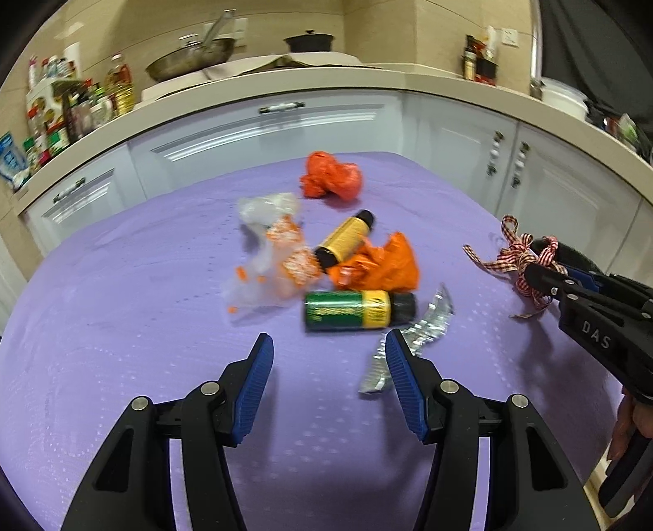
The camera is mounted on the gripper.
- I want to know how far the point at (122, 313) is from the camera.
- Roughly 17.0cm.
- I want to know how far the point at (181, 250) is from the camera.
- Roughly 23.2cm.
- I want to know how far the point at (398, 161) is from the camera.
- Roughly 39.1cm.
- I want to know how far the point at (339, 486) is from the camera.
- Roughly 8.7cm.
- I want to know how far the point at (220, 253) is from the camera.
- Roughly 22.4cm.
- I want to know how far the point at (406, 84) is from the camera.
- Roughly 61.8cm.
